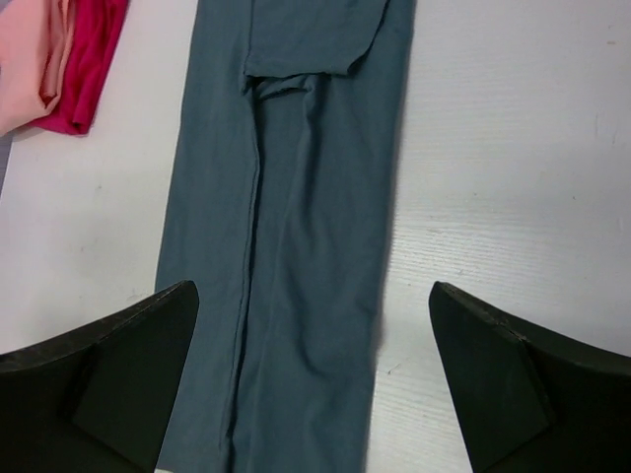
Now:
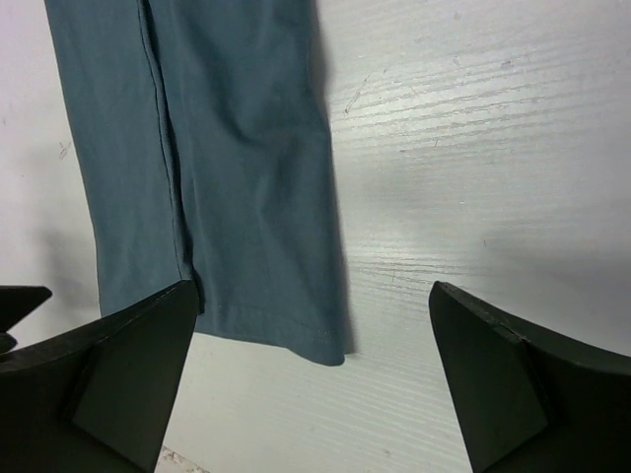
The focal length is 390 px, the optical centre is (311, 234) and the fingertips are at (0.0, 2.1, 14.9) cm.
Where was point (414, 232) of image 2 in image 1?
out of view
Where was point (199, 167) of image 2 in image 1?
[266, 370]
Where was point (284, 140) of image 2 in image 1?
[340, 378]
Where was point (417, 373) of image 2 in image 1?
out of view
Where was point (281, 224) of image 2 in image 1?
[323, 435]
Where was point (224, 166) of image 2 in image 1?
[288, 378]
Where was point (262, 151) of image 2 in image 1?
[322, 381]
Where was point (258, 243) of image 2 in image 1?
[299, 443]
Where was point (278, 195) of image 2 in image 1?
[326, 416]
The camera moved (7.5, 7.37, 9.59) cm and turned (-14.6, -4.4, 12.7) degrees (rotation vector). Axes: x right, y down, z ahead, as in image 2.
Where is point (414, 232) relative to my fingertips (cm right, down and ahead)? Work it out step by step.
Same point in image 1: out of view, so can't triangulate
Depth by eye: about 19.0 cm
Right of the camera = (x - centre x) * depth / focal length = (414 - 311) * 19.0 / 390 = 5.0 cm
Down from the camera = (y - centre y) * depth / focal length = (232 - 234) * 19.0 / 390 = -0.1 cm
From the fingertips = (right, down, depth) - fingertips = (5.0, -0.1, 19.0) - (0.0, 2.1, 14.9) = (5.0, -2.2, 4.1) cm
Between the fingers? no
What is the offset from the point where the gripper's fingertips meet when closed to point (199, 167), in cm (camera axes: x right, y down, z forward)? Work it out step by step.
Same point in image 1: (266, 370)
Lens distortion: small
Corrected for the turn = (266, 370) rotated by (14.6, 4.4, -12.7) degrees = (316, 269)
Disparity in x = 316 - 199 = 117 px
Pixels from centre = 316 - 311 = 5 px
Depth = (focal length * move right - pixels from centre * move ahead) / disparity = (390 * 7.5 - 5 * 9.59) / 117 = (2925 - 47.95) / 117 = 2877.05 / 117 = 24.6 cm
Right of the camera = (x - centre x) * depth / focal length = (199 - 311) * 24.6 / 390 = -7.1 cm
Down from the camera = (y - centre y) * depth / focal length = (167 - 234) * 24.6 / 390 = -4.2 cm
From the fingertips = (right, down, depth) - fingertips = (-7.1, -4.2, 24.6) - (0.0, 2.1, 14.9) = (-7.1, -6.3, 9.7) cm
Between the fingers? no
